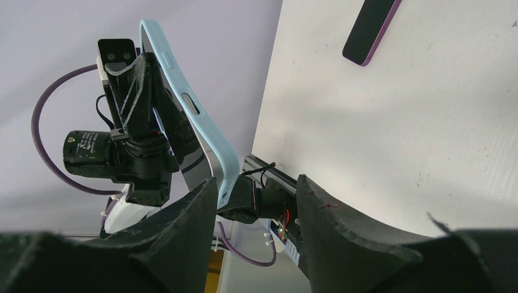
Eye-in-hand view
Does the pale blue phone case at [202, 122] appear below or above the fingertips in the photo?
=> Above.
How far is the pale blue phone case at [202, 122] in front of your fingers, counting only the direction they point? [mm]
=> 35 millimetres.
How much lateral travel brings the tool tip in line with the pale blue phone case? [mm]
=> 34 millimetres left.
